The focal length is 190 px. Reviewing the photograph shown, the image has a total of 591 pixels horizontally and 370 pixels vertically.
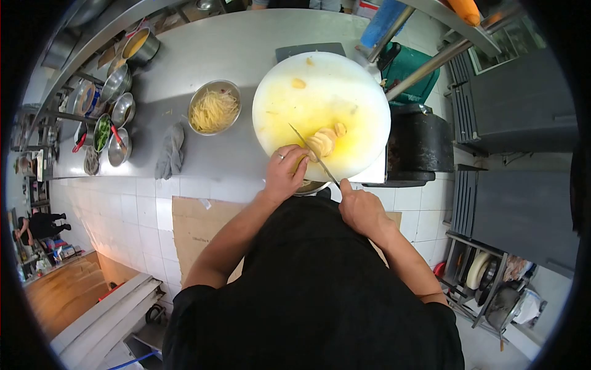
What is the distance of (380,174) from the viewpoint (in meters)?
0.567

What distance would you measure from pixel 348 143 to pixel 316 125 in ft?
0.299

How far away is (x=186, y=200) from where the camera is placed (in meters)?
1.356

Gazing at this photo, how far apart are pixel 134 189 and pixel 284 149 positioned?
1647 millimetres

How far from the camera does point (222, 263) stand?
339 millimetres

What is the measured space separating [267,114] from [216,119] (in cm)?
16.3

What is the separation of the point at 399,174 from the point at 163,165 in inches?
32.83

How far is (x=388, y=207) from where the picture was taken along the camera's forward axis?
1400 millimetres

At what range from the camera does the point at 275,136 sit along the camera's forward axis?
1.481 ft

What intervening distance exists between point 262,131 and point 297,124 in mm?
88

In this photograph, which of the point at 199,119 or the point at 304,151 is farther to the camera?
the point at 199,119

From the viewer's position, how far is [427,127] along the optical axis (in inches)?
21.12

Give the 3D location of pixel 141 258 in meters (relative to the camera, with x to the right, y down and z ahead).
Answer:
(-1.503, 0.664, 1.300)

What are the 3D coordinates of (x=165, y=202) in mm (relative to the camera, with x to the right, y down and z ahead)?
(-1108, 111, 1327)

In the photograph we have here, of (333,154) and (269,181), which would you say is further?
(333,154)

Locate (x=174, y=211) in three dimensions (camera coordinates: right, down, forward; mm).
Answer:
(-1018, 181, 1342)

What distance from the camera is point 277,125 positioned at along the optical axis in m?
0.449

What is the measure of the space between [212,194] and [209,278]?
114.1 cm

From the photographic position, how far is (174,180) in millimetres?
1326

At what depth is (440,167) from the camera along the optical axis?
1.766 ft
